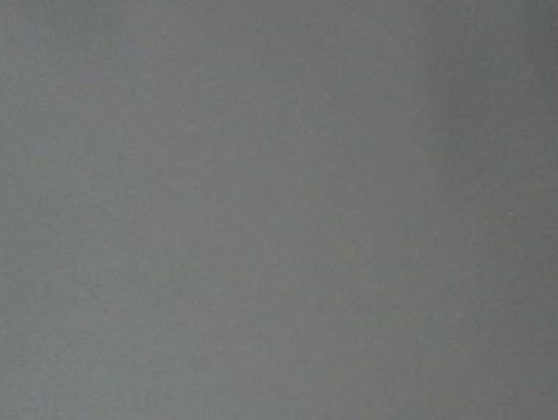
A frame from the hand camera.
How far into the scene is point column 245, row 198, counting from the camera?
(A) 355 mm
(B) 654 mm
(A) 355 mm
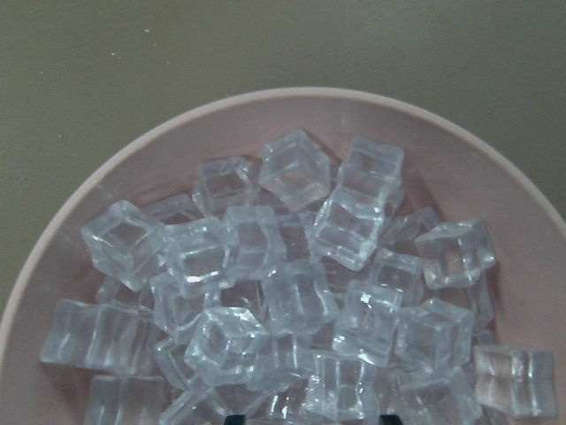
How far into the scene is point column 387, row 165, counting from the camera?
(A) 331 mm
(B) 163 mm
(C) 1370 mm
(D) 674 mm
(B) 163 mm
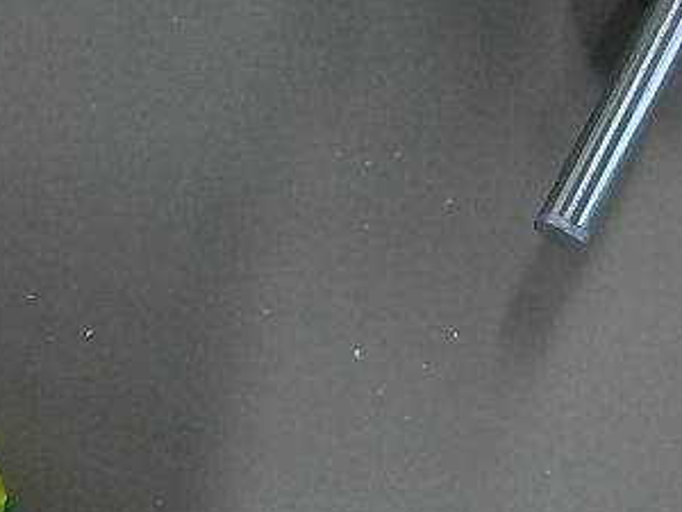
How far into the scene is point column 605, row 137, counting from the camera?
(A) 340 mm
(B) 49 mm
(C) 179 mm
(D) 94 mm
(A) 340 mm
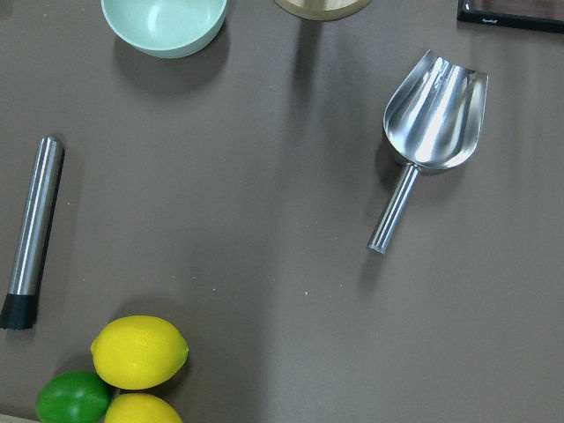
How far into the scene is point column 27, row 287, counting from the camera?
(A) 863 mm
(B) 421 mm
(B) 421 mm
